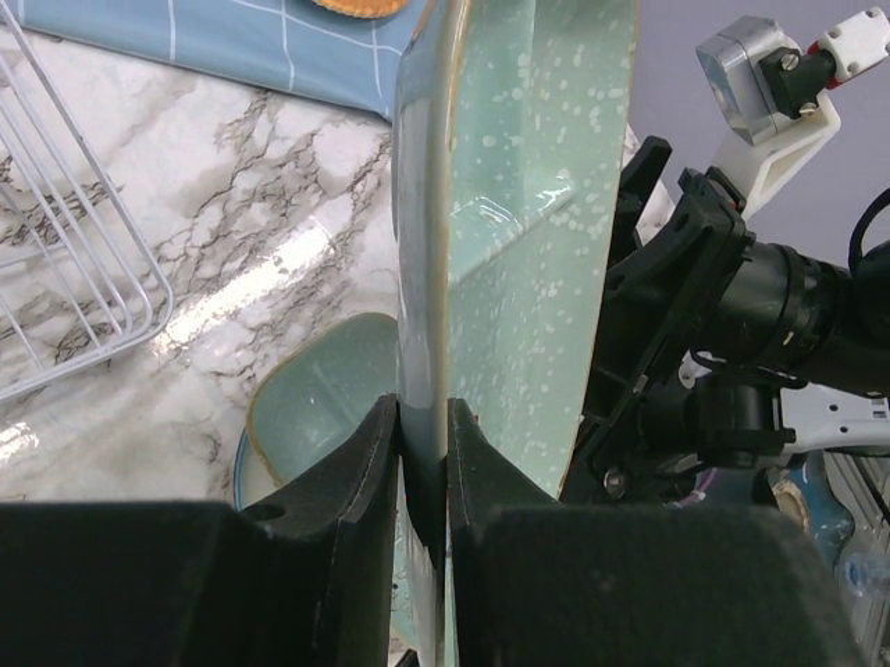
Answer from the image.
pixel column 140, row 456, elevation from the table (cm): 0.0
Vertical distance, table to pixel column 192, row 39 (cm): 1.6
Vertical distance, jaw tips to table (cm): 25.5
